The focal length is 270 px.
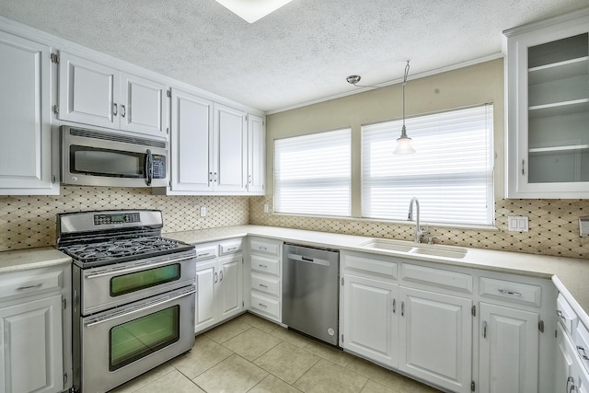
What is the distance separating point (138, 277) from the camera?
190cm

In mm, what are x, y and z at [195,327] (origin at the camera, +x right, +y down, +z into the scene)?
(-903, 1193, 2436)

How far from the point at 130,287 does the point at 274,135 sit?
7.81 ft

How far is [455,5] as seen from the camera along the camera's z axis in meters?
1.54

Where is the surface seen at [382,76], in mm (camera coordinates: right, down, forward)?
(818, -1114, 2484)

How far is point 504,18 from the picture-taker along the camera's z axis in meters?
1.67

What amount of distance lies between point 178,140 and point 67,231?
1.16m

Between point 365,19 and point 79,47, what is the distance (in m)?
2.05

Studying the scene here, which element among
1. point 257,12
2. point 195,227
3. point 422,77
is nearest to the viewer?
point 257,12

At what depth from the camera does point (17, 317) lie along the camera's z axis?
5.08 feet

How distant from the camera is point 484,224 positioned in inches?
86.0

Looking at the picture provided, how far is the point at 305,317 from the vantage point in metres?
2.49

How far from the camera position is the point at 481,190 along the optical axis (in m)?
2.21

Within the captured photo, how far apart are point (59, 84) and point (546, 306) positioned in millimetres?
3406

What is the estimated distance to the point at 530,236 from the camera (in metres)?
1.99

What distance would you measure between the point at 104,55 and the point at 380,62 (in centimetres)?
220

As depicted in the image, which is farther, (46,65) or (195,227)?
(195,227)

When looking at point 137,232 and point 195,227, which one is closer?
point 137,232

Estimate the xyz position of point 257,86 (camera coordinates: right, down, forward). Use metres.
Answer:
(-0.38, -1.12, 2.73)

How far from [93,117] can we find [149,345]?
1.78 metres

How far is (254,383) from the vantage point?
1926 mm

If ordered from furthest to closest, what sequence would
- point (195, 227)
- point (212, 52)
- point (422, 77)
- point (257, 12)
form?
1. point (195, 227)
2. point (422, 77)
3. point (212, 52)
4. point (257, 12)

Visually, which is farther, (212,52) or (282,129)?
(282,129)
